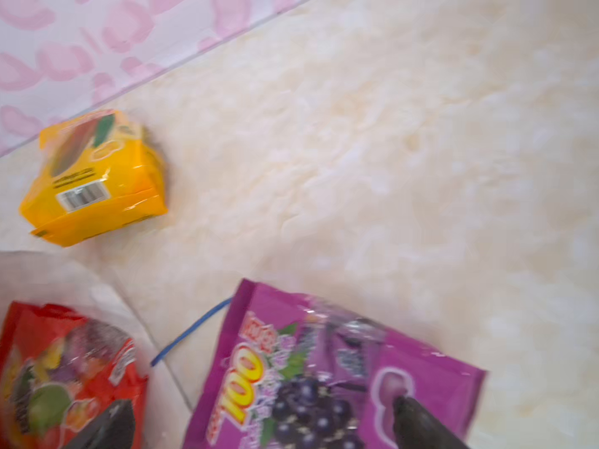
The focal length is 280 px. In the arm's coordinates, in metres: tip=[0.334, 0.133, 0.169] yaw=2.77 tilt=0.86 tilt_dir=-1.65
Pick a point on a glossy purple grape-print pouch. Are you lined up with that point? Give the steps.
Glossy purple grape-print pouch: pixel (290, 429)
Spot straight below the gripper: (304, 390)
Gap right in the picture ≈ -0.010 m
Gap up in the picture ≈ -0.021 m
Picture right, in the arm's axes = (cos(yaw), sin(yaw)) = (cos(2.77), sin(2.77)) = (-0.932, 0.363)
Picture up, in the arm's axes = (-sin(yaw), cos(yaw)) = (-0.363, -0.932)
Move = gap right × picture right + gap up × picture up = -0.010 × (-0.932, 0.363) + (-0.021) × (-0.363, -0.932) = (0.017, 0.016) m
Target = tip + move = (0.334, 0.133) + (0.017, 0.016) = (0.351, 0.149) m
Distance to move = √(0.017² + 0.016²) = 0.023 m
Lined up (within 0.02 m)? 0.023 ≥ 0.02, so no
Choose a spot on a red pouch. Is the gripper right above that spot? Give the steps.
Red pouch: pixel (62, 369)
Spot straight below the gripper: (304, 390)
Gap right in the picture ≈ -0.217 m
Gap up in the picture ≈ 0.011 m
Picture right, in the arm's axes = (cos(yaw), sin(yaw)) = (cos(2.77), sin(2.77)) = (-0.932, 0.363)
Picture up, in the arm's axes = (-sin(yaw), cos(yaw)) = (-0.363, -0.932)
Move = gap right × picture right + gap up × picture up = -0.217 × (-0.932, 0.363) + 0.011 × (-0.363, -0.932) = (0.198, -0.089) m
Target = tip + move = (0.334, 0.133) + (0.198, -0.089) = (0.532, 0.044) m
Distance to move = √(0.198² + (-0.089)²) = 0.217 m
Lined up (within 0.02 m)? 0.217 ≥ 0.02, so no
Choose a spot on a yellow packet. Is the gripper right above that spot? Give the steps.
Yellow packet: pixel (99, 186)
Spot straight below the gripper: (304, 390)
Gap right in the picture ≈ -0.195 m
Gap up in the picture ≈ 0.172 m
Picture right, in the arm's axes = (cos(yaw), sin(yaw)) = (cos(2.77), sin(2.77)) = (-0.932, 0.363)
Picture up, in the arm's axes = (-sin(yaw), cos(yaw)) = (-0.363, -0.932)
Move = gap right × picture right + gap up × picture up = -0.195 × (-0.932, 0.363) + 0.172 × (-0.363, -0.932) = (0.119, -0.231) m
Target = tip + move = (0.334, 0.133) + (0.119, -0.231) = (0.453, -0.098) m
Distance to move = √(0.119² + (-0.231)²) = 0.260 m
Lined up (within 0.02 m)? 0.260 ≥ 0.02, so no
